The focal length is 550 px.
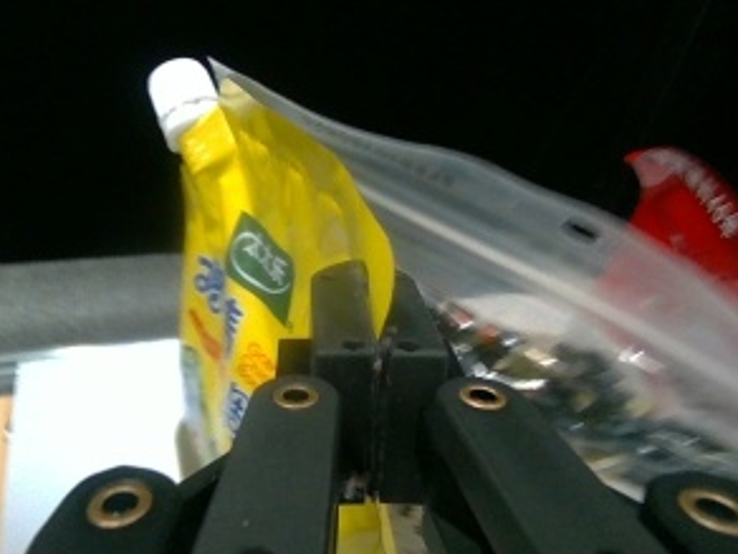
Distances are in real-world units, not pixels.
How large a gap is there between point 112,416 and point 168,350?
0.067 metres

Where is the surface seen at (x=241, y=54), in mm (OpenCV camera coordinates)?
(-241, -420, 1019)

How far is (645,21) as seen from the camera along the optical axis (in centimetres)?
122.7

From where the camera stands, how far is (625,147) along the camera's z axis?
1.359 metres

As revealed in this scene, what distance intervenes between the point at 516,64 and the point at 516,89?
0.184 feet

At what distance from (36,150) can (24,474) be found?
36.32 inches

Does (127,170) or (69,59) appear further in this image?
(127,170)

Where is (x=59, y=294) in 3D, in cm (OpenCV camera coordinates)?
(-78.4, 4.5, 130.8)

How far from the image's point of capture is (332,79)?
3.600ft

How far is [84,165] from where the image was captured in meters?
1.065

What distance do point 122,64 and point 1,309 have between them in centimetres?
70.0

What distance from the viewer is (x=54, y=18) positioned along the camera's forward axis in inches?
34.93

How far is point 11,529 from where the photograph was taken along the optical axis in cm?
27.2

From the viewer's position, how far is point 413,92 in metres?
1.159

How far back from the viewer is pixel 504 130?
4.201ft

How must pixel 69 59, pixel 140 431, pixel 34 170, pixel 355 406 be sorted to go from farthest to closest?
pixel 34 170
pixel 69 59
pixel 140 431
pixel 355 406

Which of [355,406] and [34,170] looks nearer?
[355,406]
